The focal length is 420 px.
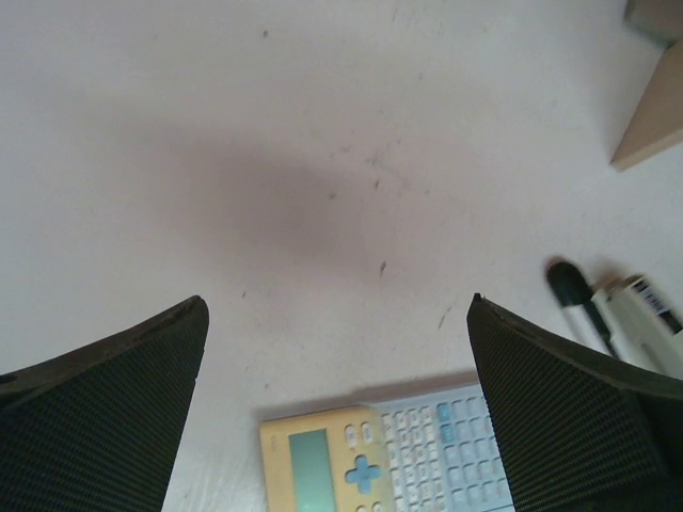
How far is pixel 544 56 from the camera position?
0.370 m

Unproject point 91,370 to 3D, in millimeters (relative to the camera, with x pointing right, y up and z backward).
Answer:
(-49, -23, -82)

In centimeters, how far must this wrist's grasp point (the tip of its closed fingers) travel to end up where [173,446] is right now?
6.7

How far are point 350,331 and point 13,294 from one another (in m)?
0.209

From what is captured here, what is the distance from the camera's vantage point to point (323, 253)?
0.293 metres

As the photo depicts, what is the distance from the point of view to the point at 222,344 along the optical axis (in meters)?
0.267

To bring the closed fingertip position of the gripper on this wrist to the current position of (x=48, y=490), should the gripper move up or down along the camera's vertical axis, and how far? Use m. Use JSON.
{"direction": "down", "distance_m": 0.022}

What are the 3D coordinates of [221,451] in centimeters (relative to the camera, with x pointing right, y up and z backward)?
(-7.3, -11.9, -25.3)

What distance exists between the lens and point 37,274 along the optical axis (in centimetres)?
25.6

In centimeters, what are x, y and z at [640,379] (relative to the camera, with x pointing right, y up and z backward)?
(5.5, -2.3, -7.7)

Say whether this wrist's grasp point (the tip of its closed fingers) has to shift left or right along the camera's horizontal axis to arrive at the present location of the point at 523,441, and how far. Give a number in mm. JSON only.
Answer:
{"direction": "right", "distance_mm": 48}

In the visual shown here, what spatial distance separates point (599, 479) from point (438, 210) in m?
0.253

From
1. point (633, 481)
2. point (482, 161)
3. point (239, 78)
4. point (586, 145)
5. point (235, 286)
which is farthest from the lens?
point (586, 145)

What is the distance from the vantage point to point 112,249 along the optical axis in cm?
26.7

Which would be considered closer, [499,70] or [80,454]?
[80,454]

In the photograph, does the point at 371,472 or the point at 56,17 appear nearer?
the point at 371,472

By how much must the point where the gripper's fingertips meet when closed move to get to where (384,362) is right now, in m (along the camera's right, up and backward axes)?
(0.031, -0.054, -0.134)

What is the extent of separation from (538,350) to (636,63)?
0.422 meters

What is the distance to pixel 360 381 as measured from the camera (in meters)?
0.278

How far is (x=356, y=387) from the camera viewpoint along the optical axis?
0.908 ft

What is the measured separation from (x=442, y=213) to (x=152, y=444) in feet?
0.844

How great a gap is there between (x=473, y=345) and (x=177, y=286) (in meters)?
0.196

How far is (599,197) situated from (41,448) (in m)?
0.392

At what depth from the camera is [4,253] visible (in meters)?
0.256

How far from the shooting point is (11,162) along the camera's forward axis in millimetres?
269

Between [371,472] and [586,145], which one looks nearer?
[371,472]

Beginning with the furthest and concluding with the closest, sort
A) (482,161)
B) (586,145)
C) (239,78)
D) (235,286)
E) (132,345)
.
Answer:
(586,145) → (482,161) → (239,78) → (235,286) → (132,345)
